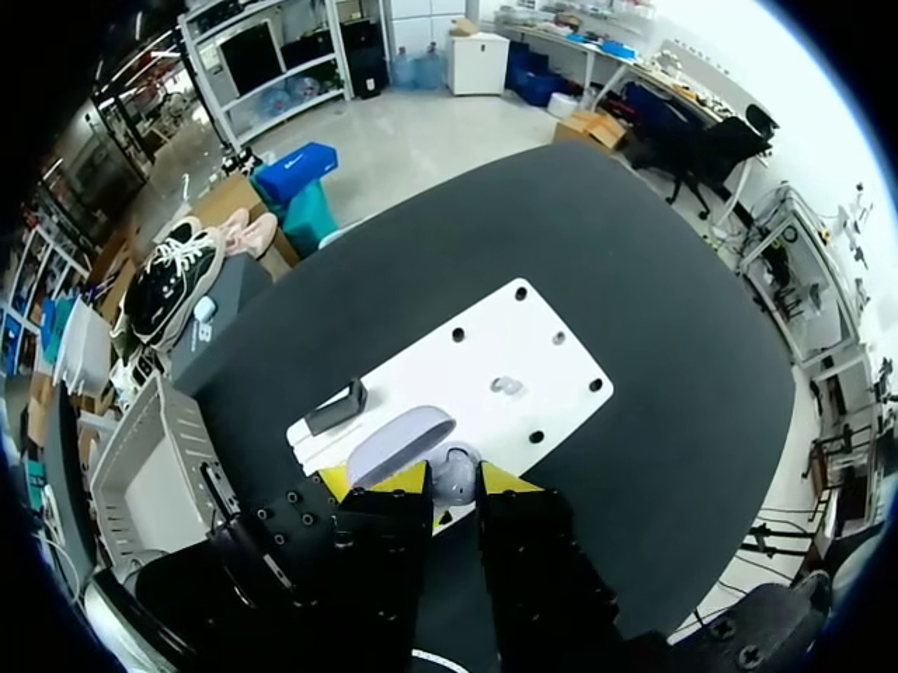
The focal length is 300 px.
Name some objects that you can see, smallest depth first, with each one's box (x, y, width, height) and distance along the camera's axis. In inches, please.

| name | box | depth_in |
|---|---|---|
| white plastic board | [286, 279, 327, 196] | 9.6 |
| pink shoe | [227, 213, 51, 45] | 23.7 |
| pink shoe | [216, 208, 34, 47] | 24.7 |
| cardboard box | [191, 174, 109, 106] | 29.1 |
| blue box | [255, 143, 83, 63] | 34.7 |
| teal bag | [282, 181, 56, 76] | 36.7 |
| cardboard box | [553, 111, 74, 42] | 54.7 |

